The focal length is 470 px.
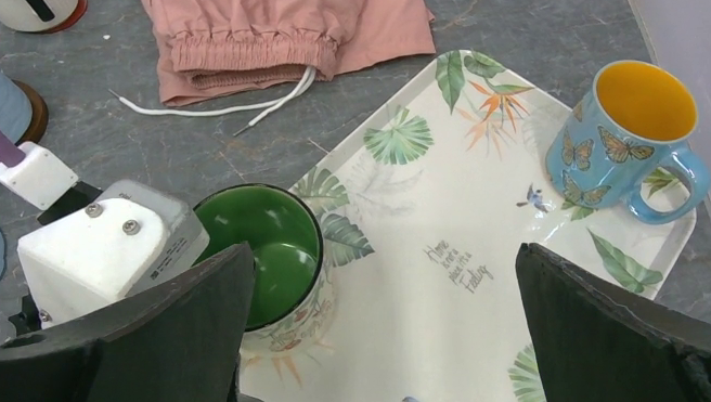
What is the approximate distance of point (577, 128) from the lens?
1.256ft

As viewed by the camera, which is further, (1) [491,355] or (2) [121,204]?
(1) [491,355]

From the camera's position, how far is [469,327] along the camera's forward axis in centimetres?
38.7

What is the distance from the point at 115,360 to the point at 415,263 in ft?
1.147

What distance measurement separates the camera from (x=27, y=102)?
0.484 m

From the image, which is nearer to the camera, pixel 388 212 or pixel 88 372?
pixel 88 372

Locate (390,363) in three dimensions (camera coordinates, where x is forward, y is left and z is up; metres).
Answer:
(0.377, -0.029, -0.131)

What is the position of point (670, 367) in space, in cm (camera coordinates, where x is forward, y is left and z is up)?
(6.5, -4.6, -2.5)

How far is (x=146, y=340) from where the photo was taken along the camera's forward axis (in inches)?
3.43

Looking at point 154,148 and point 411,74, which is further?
point 411,74

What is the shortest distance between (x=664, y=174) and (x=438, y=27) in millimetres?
296

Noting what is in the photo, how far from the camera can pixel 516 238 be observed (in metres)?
0.422

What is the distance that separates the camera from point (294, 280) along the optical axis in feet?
1.277

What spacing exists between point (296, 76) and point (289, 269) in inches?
8.70

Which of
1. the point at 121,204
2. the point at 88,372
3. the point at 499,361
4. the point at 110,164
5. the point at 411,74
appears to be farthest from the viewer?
the point at 411,74

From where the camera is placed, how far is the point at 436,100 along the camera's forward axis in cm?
49.8

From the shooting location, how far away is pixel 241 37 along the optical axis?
473 millimetres

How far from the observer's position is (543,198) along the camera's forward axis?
1.445 feet

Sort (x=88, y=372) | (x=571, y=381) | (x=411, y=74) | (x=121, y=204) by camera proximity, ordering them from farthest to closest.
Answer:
(x=411, y=74)
(x=121, y=204)
(x=571, y=381)
(x=88, y=372)

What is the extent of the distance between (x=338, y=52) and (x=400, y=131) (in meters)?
0.117

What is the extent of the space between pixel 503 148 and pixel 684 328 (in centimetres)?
41.0

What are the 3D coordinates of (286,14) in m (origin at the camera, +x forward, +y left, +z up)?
(0.477, 0.069, 0.188)

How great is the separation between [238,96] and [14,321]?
0.337m
